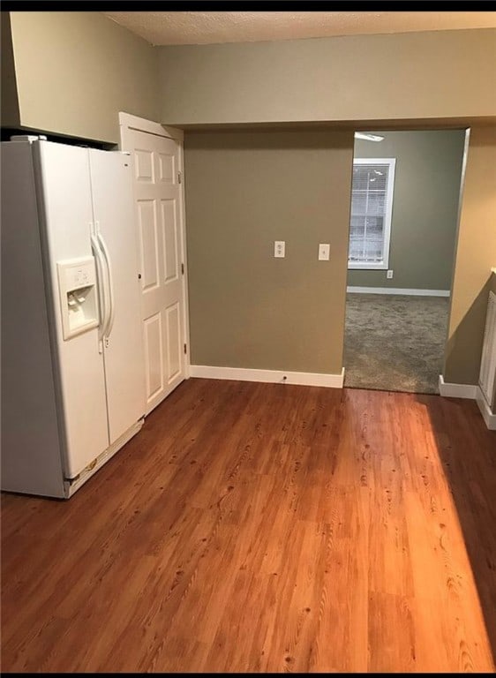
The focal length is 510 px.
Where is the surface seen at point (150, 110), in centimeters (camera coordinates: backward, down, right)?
(-346, -155, -66)

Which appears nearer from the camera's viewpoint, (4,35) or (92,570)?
(4,35)

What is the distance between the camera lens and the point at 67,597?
2.02 meters

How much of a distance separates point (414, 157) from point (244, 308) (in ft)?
15.3

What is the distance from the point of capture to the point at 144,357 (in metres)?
3.49

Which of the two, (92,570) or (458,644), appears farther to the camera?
(92,570)

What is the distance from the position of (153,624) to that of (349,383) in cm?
281

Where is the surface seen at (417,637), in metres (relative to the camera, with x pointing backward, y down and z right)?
(-1.84, 1.08, 0.61)

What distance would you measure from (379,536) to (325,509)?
31cm

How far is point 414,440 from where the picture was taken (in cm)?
334

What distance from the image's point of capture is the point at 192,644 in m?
1.80

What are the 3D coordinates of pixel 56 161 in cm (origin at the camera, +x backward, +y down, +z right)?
(-234, -81, -88)

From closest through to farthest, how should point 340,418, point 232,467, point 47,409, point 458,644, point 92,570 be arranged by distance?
point 458,644 < point 92,570 < point 47,409 < point 232,467 < point 340,418

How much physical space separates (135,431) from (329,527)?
151 centimetres

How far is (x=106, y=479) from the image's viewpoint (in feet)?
9.41

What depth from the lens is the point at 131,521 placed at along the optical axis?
2500 mm

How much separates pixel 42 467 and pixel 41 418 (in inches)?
10.9

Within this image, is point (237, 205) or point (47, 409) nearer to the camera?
point (47, 409)

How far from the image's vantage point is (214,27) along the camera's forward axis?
2998 mm

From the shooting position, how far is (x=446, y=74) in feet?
10.3

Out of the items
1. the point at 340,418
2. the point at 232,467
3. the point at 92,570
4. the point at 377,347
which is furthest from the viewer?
the point at 377,347

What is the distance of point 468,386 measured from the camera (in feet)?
13.1

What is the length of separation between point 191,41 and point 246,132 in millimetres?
777
